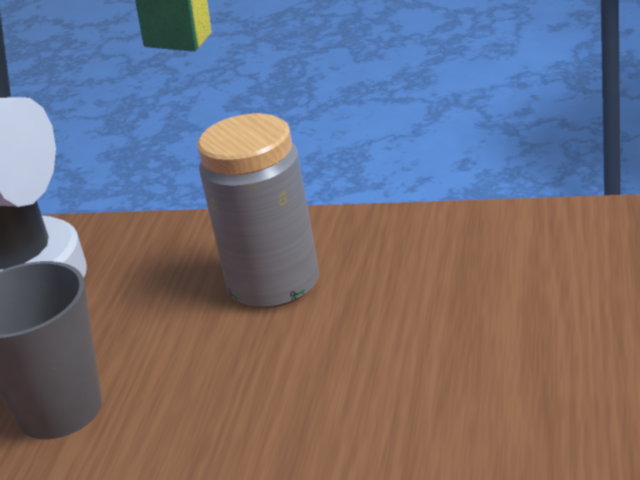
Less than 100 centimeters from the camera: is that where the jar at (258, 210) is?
Yes.

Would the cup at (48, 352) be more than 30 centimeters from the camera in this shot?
Yes.

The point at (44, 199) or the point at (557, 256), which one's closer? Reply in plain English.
Looks like the point at (557, 256).

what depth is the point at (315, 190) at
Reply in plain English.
Looks like 222.5 centimeters.

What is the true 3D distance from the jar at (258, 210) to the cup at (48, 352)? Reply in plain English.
16.9 centimeters or so.

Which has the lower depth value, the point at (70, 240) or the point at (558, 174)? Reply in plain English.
The closer one is the point at (70, 240).

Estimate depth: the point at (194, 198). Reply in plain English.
Maybe 227.2 centimeters.

